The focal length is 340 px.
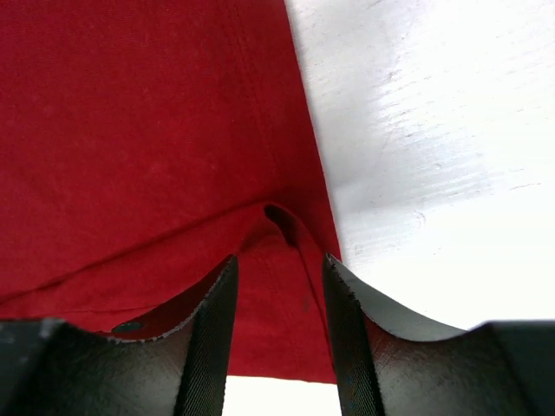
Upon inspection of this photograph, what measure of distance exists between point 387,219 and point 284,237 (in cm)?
5.2

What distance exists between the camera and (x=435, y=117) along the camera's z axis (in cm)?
13.7

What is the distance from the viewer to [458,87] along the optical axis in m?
0.130

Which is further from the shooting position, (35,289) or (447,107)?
(35,289)

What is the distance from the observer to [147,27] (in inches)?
5.21

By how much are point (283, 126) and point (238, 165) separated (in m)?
0.029

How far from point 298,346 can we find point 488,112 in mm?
167

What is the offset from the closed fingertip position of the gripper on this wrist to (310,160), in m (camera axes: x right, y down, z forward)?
(0.013, -0.041, 0.004)

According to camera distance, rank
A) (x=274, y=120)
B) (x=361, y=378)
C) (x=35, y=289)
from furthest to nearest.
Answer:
(x=35, y=289), (x=274, y=120), (x=361, y=378)

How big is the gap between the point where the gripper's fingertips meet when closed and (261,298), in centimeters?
6.4

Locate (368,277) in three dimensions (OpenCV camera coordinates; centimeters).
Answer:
(4.6, 3.5, 18.7)

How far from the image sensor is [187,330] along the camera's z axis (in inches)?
2.85

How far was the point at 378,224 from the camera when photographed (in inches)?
6.62

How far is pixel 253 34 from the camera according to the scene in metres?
0.129

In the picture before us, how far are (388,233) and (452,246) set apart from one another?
33mm

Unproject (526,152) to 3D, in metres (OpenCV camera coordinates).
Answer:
(0.100, -0.025, 0.140)

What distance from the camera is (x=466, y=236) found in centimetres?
16.5

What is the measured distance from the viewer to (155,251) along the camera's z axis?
19.2 centimetres

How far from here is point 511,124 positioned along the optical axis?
13.4cm

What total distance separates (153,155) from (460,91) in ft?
0.445

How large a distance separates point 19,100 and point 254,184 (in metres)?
0.116

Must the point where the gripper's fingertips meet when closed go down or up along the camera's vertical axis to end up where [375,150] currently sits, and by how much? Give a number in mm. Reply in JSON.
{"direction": "up", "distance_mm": 45}

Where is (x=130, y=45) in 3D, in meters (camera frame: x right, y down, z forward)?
(-0.062, -0.068, 0.137)

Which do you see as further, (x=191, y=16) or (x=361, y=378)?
(x=191, y=16)

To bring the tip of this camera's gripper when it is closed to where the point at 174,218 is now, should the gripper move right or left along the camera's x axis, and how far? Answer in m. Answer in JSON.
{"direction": "left", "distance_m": 0.057}

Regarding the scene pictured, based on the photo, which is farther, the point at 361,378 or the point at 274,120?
the point at 274,120

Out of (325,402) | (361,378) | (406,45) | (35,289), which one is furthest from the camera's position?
(325,402)
